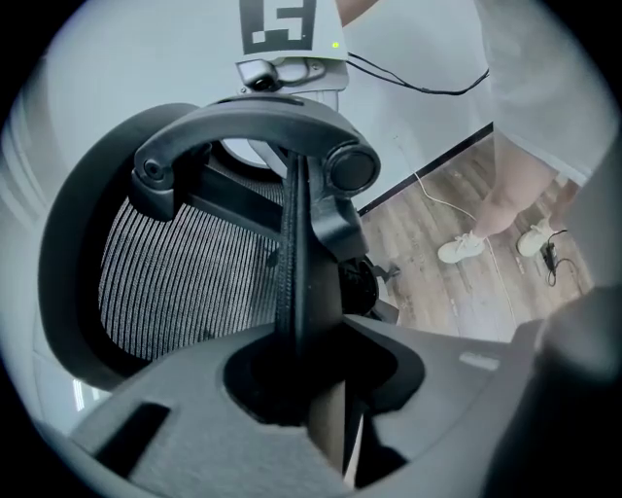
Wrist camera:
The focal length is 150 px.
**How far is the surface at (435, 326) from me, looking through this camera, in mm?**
582 millimeters

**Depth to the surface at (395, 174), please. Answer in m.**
0.816 meters

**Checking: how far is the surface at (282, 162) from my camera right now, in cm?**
15.7 centimeters

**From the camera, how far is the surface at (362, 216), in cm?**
116.2 centimeters

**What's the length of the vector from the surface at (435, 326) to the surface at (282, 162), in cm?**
95.2 centimeters

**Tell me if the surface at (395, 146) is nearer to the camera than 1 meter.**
Yes

